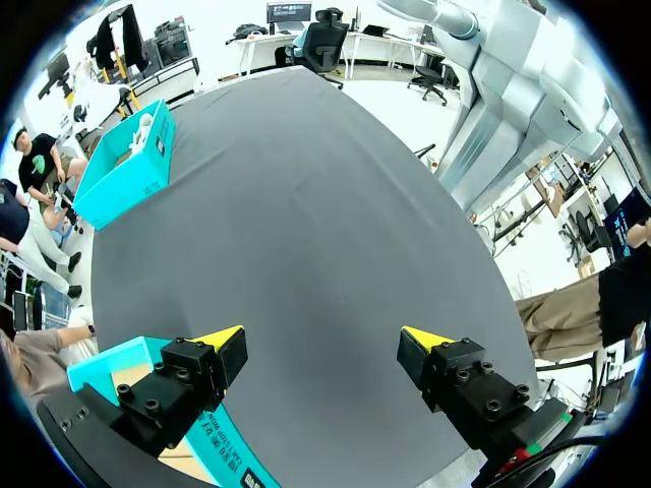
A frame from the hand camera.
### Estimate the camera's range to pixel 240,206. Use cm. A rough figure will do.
42

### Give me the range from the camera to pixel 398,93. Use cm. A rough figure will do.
224

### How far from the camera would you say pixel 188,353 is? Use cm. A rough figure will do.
6

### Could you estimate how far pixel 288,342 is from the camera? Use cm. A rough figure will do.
32

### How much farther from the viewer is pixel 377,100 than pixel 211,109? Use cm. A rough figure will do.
143

